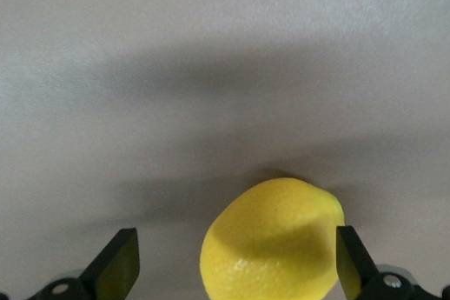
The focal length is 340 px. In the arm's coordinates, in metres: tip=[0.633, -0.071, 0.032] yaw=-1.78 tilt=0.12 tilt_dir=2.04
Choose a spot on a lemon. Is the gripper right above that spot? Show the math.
Lemon: at (271, 260)
Where the gripper would land: (238, 231)
Gap right in the picture ≈ 0.017 m
Gap up in the picture ≈ 0.001 m
Picture right, in the arm's axes = (cos(yaw), sin(yaw)) = (cos(-1.78), sin(-1.78)) = (-0.208, -0.978)
Picture up, in the arm's axes = (-sin(yaw), cos(yaw)) = (0.978, -0.208)
Move = gap right × picture right + gap up × picture up = 0.017 × (-0.208, -0.978) + 0.001 × (0.978, -0.208) = (-0.003, -0.017) m
Target = tip + move = (0.633, -0.071) + (-0.003, -0.017) = (0.630, -0.088) m
Distance to move = √((-0.003)² + (-0.017)²) = 0.017 m
Lined up (within 0.02 m)? 0.017 < 0.02, so yes
